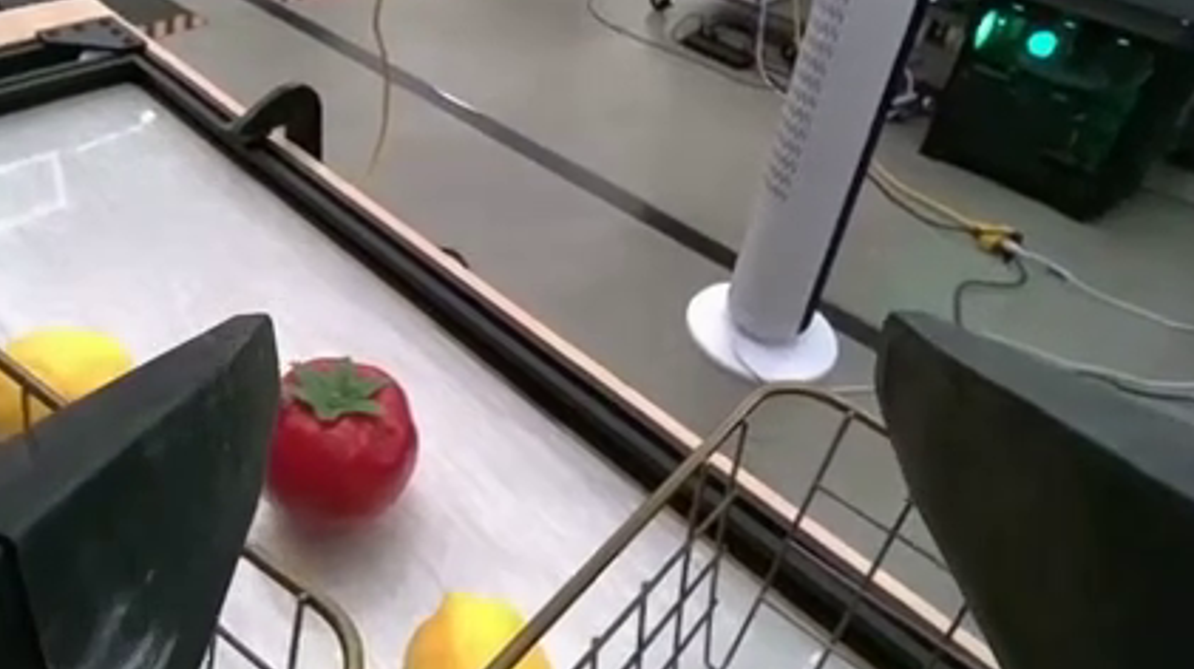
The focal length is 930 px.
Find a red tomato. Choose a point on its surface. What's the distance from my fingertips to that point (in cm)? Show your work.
Where the fingertips would meet: at (584, 360), depth ≈ 10.9 cm
Red tomato: at (336, 435), depth ≈ 36.2 cm
Ahead = object depth − fingertip depth = 36.2 − 10.9 = 25.3 cm
Right of the fingertips ≈ -7.3 cm
Down from the fingertips ≈ 7.2 cm
Distance = √(ahead² + right² + down²) = √(25.3² + (-7.3)² + 7.2²) = 27.3 cm
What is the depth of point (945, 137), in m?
2.55
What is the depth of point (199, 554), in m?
0.09
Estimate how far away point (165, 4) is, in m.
2.86
